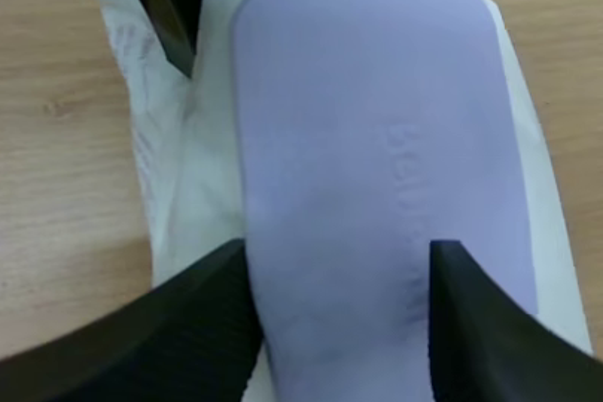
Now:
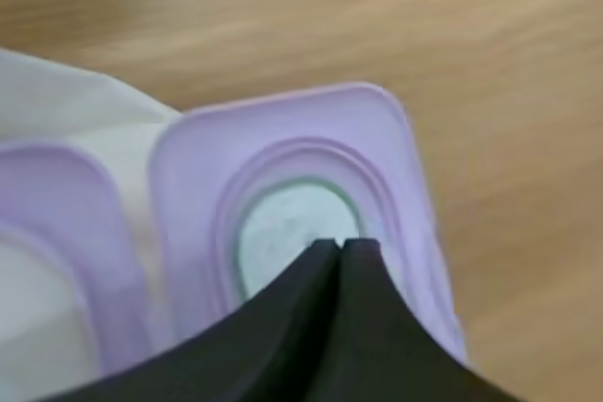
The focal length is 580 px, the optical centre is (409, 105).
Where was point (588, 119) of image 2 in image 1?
out of view
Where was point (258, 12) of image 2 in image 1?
out of view
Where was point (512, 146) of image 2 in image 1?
out of view
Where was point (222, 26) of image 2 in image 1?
out of view
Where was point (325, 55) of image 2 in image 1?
out of view
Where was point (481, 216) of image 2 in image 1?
out of view
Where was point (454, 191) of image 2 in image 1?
out of view
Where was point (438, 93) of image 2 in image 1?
out of view
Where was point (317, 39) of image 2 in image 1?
out of view
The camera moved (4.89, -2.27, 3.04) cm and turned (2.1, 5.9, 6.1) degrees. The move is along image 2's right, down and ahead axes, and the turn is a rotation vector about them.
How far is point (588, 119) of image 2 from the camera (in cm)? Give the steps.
Same point in image 1: out of view, so can't triangulate
Depth by eye: about 25.3 cm
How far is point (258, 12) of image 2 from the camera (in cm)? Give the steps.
Same point in image 1: out of view, so can't triangulate
Depth by eye: about 20.5 cm
